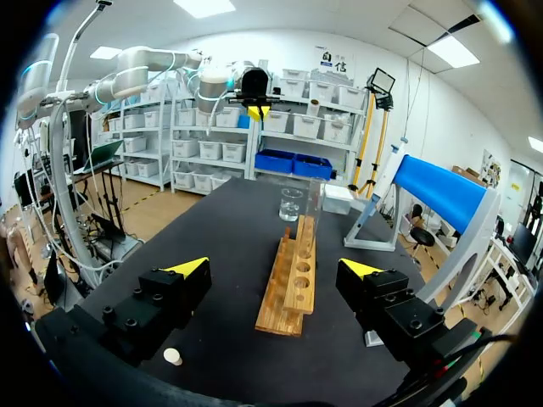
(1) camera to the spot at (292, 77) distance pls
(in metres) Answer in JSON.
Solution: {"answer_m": 1.657}
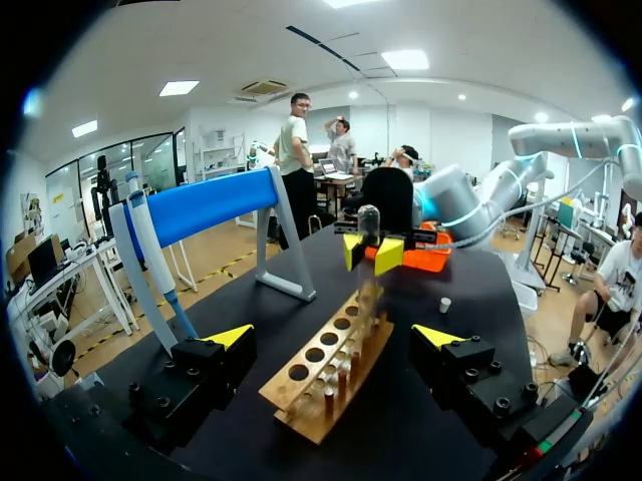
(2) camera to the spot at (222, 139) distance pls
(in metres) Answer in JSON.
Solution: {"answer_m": 3.788}
